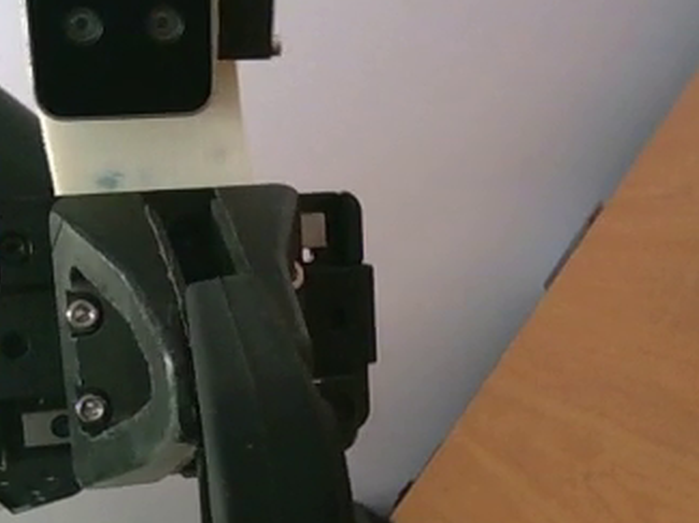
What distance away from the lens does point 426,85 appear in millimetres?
744

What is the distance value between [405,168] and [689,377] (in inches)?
13.12

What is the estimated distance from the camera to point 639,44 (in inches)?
30.55

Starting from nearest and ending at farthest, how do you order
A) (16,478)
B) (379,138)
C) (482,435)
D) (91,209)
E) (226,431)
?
1. (226,431)
2. (91,209)
3. (16,478)
4. (482,435)
5. (379,138)

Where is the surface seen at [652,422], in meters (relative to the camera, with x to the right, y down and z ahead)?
(0.169, 0.091, 0.482)

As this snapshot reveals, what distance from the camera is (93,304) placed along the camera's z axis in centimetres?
17.2

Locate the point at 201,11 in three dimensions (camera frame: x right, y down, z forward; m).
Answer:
(-0.034, -0.056, 0.195)

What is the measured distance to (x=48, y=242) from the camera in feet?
0.62

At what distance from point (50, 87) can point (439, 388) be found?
0.62 metres

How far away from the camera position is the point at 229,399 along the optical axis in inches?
3.37

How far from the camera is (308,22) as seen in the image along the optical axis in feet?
2.36

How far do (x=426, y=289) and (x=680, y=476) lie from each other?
349mm

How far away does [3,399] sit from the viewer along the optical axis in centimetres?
19.8

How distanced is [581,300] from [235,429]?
1.924ft

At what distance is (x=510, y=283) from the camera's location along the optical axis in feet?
2.54

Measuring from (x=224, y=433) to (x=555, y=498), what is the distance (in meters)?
0.47

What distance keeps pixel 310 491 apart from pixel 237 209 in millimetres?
109

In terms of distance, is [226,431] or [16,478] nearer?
[226,431]

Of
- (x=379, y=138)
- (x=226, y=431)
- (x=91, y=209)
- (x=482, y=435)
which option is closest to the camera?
(x=226, y=431)

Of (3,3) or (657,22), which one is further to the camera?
(657,22)

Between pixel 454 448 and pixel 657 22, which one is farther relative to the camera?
pixel 657 22

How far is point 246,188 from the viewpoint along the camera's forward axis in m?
0.19

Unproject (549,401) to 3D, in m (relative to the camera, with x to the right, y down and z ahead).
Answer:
(0.137, 0.097, 0.590)
